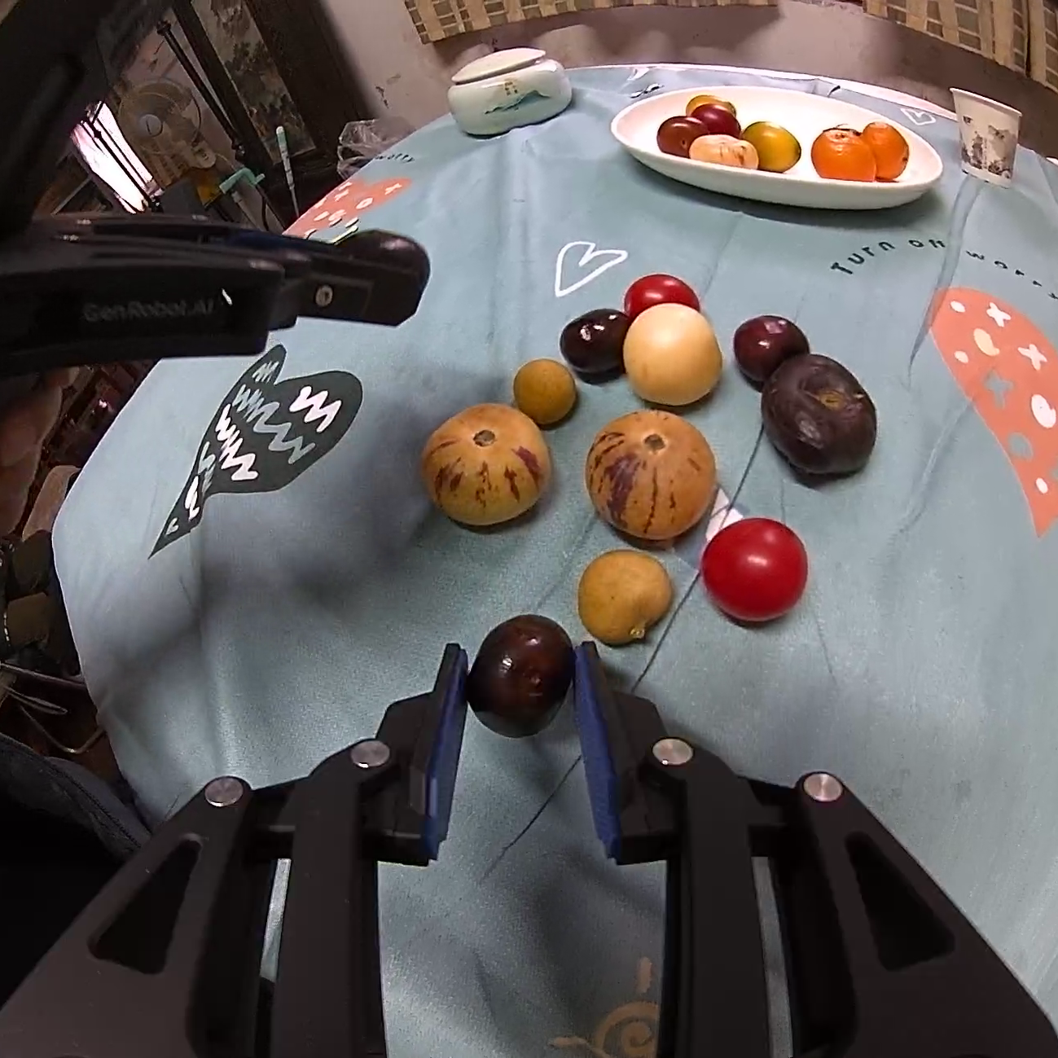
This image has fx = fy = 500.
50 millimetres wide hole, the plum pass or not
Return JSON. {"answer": true}
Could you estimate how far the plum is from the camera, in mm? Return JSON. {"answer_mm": 114}
